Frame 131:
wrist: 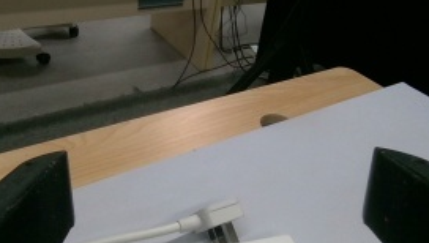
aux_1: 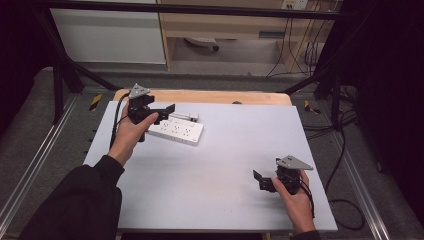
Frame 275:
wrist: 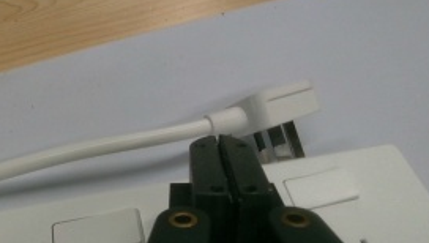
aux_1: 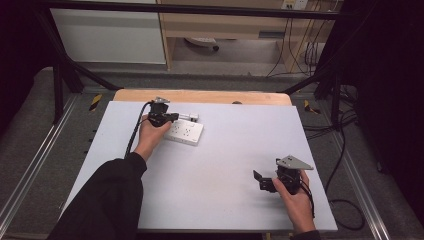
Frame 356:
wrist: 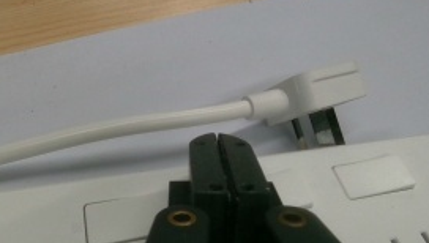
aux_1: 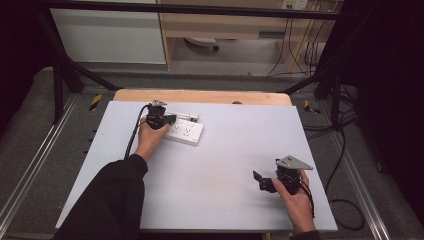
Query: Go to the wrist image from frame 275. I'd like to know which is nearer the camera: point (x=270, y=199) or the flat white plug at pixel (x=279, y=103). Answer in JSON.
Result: {"value": "point (x=270, y=199)"}
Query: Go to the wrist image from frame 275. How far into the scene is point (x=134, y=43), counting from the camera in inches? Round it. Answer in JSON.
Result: {"value_in": 8}
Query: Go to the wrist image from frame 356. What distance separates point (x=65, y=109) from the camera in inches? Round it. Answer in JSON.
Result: {"value_in": 6}
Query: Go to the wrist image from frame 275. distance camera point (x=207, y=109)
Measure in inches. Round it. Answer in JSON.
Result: {"value_in": 7}
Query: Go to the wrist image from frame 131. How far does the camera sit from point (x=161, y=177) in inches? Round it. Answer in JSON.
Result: {"value_in": 13}
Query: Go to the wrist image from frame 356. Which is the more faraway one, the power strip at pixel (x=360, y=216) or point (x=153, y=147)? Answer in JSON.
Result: {"value": "point (x=153, y=147)"}
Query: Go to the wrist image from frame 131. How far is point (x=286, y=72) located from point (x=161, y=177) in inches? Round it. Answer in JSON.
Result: {"value_in": 55}
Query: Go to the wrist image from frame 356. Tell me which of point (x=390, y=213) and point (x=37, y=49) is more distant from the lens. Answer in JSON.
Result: {"value": "point (x=37, y=49)"}
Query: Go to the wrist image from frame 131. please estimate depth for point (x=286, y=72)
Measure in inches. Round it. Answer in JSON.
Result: {"value_in": 65}
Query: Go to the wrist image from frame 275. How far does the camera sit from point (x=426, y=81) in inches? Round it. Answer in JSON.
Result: {"value_in": 10}
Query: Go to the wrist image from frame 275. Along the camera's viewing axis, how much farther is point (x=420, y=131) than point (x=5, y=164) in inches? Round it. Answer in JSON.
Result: {"value_in": 3}
